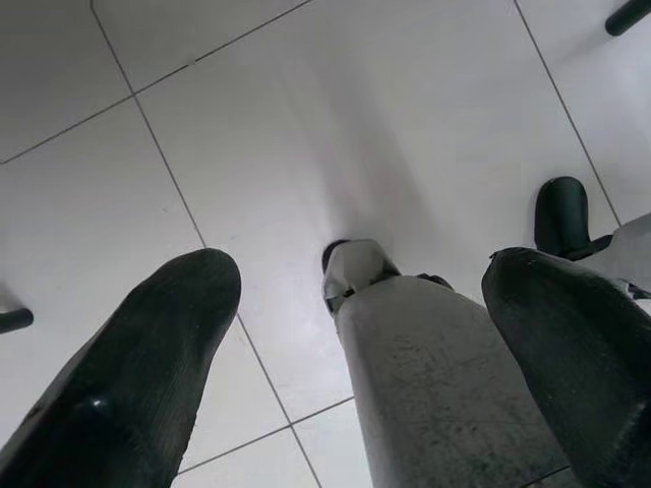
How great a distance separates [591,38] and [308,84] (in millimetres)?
402

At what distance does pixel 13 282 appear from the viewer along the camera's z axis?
2.057ft

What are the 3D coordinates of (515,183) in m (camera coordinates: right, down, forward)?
(0.266, -0.084, 0.591)

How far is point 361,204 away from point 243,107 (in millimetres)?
222

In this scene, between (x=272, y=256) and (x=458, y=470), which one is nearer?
(x=458, y=470)

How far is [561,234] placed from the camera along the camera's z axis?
0.575 metres

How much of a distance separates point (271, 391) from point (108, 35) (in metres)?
0.579

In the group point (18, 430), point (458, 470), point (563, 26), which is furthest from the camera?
point (563, 26)

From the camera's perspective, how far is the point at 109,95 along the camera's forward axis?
1.967 ft

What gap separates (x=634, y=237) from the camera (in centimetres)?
40.1

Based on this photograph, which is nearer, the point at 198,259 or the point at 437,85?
the point at 198,259

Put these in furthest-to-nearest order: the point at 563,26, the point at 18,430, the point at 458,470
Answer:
the point at 563,26, the point at 458,470, the point at 18,430

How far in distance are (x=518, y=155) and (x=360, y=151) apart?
8.88 inches

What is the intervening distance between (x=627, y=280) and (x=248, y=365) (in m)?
0.496

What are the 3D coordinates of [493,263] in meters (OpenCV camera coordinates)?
(0.040, 0.005, 0.101)

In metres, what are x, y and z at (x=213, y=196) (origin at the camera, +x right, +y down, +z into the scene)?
(-0.173, -0.066, 0.605)

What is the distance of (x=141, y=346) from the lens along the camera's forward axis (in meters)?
0.062

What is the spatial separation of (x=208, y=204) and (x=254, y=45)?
0.786ft

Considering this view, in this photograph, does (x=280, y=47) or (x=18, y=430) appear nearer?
(x=18, y=430)

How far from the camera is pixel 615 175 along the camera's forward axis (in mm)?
585

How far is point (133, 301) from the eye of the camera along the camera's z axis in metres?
0.073

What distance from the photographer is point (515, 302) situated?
0.088 meters

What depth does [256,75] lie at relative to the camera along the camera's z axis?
59.0 cm
